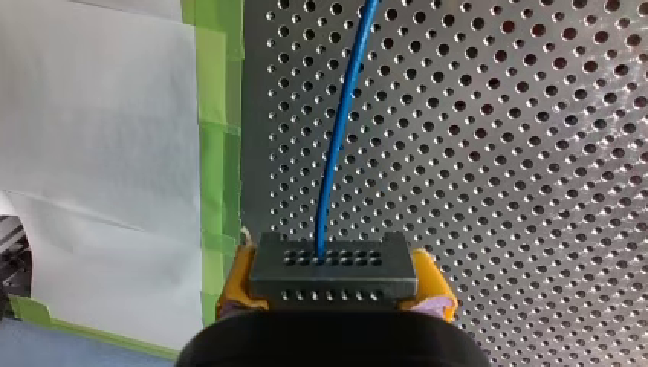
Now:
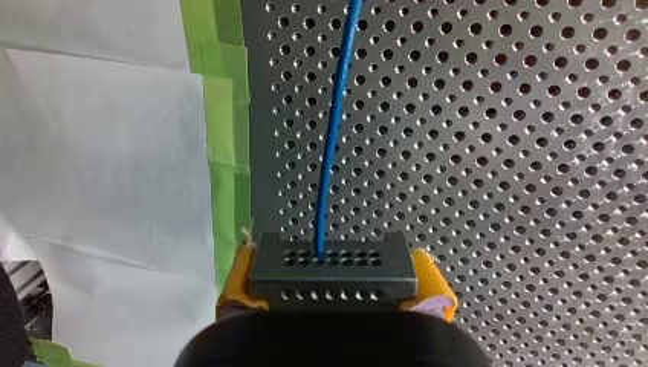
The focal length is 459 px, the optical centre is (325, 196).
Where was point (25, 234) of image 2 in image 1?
[4, 188]
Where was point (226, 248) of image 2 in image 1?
[214, 211]
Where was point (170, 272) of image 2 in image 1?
[154, 234]
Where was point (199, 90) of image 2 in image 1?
[191, 44]
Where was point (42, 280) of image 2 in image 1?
[21, 236]
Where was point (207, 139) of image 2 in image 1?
[197, 97]
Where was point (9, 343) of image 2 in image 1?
out of view
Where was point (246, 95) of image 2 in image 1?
[240, 50]
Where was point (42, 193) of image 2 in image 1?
[22, 145]
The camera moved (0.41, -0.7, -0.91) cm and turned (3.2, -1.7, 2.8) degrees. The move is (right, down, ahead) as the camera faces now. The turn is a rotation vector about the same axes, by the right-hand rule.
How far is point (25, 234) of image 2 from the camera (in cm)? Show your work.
Same point in image 1: (4, 188)
Lens distortion: small
Without the rotation = (4, 188) rotated by (-3.2, 1.7, -2.8) degrees = (24, 229)
Shift in y = 229 - 234 = -5 px, too small to triangulate
Depth by eye ≈ 58.1 cm
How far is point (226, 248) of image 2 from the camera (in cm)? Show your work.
Same point in image 1: (214, 211)
Lens distortion: small
Without the rotation = (214, 211) rotated by (-3.2, 1.7, -2.8) degrees = (229, 242)
Shift in y = 242 - 248 = -6 px, too small to triangulate
Depth by eye ≈ 47.9 cm
